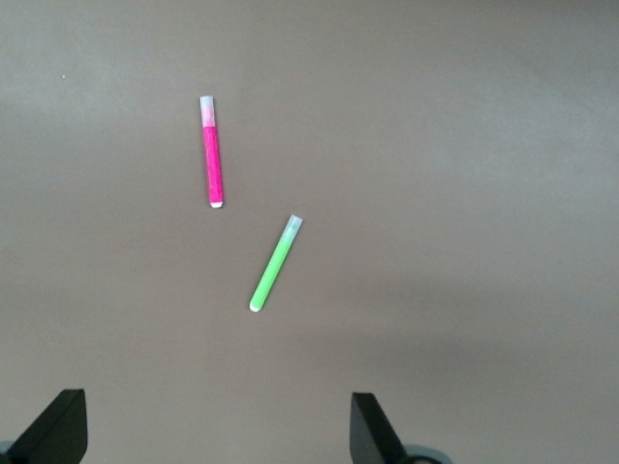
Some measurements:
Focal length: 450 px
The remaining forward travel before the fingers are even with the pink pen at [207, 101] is 39.2 cm.
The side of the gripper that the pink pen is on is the left.
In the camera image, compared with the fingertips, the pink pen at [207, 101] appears higher.
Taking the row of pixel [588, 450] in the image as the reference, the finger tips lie above it.
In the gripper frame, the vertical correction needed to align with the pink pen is 18.0 cm up.
